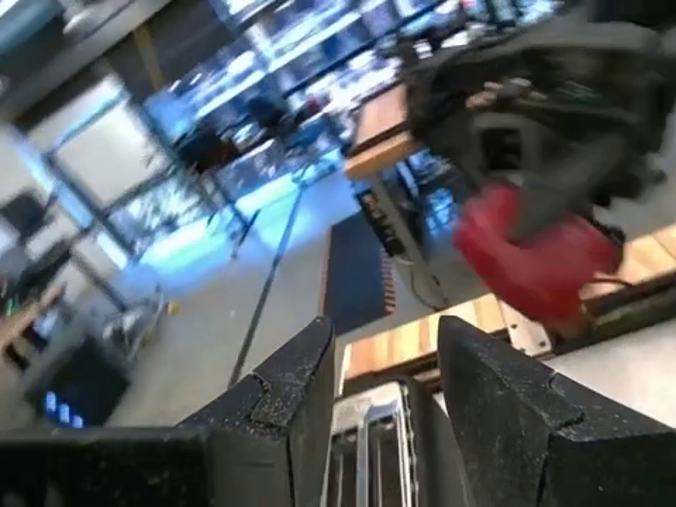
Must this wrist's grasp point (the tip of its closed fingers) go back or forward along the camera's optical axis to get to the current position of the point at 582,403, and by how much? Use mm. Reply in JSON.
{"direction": "back", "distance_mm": 46}

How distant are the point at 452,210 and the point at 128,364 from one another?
8.068 ft

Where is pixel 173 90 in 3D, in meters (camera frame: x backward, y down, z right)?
(-3.809, -1.354, -1.366)

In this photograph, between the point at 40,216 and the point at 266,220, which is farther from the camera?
the point at 266,220

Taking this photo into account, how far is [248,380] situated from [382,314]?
220.8 centimetres

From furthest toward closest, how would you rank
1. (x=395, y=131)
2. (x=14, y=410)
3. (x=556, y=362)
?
(x=14, y=410), (x=395, y=131), (x=556, y=362)

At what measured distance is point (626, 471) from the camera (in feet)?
0.146

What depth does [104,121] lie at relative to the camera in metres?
3.956

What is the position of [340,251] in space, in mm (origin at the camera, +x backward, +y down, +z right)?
(-3072, -14, 15)

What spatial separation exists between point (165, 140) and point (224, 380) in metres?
2.429

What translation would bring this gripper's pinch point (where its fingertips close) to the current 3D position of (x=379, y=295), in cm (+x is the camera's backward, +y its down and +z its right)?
(-229.4, 19.9, 20.7)

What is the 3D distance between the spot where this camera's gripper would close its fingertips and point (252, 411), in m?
0.053

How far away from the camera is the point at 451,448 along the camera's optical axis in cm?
47.4

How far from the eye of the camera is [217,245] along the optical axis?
178.13 inches

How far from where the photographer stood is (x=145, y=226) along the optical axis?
4458mm

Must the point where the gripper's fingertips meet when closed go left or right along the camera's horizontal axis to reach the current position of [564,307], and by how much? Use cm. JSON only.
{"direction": "right", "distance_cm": 11.7}

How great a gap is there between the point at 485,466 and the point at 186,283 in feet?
14.044

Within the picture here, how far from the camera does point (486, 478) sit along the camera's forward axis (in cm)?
7.8

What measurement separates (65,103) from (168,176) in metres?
1.003

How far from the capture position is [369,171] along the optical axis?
5.809ft

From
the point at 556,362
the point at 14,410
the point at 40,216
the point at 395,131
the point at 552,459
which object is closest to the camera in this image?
the point at 552,459

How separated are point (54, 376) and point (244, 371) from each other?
119.7 centimetres

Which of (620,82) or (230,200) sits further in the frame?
(230,200)

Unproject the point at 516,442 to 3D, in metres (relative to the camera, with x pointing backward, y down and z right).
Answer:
(-0.067, 0.028, 0.027)

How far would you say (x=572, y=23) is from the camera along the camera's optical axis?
0.232 m

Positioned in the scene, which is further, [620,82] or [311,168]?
[311,168]

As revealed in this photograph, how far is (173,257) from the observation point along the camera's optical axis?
4940 mm
